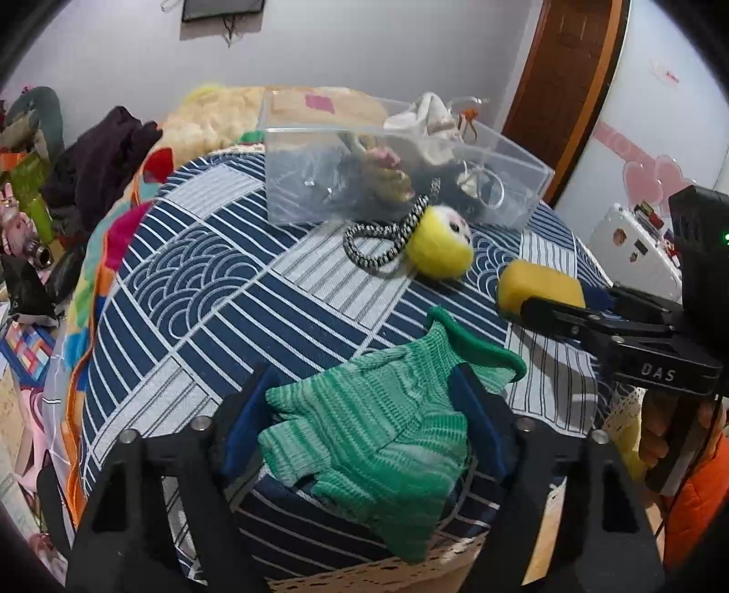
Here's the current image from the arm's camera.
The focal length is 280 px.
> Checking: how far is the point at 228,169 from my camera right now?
0.233 meters
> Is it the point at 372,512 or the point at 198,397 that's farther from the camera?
The point at 198,397
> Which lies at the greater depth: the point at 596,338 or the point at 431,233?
The point at 431,233
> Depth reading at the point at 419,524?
0.069 meters
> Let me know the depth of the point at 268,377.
0.099 meters
